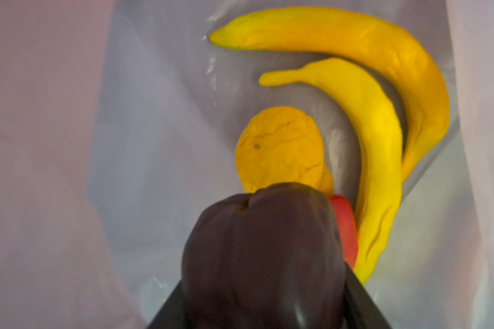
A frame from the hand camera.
Q: If you rotated the image a full 360 degrees, which side of the bananas @ [377, 140] would the orange round fruit @ [278, 147] be on, right or left?
A: left
Q: Suppose the orange round fruit @ [278, 147] leans over sideways onto the bananas @ [377, 140]. Which side of the orange round fruit @ [278, 147] should be propped, left or right, camera's view?
A: right
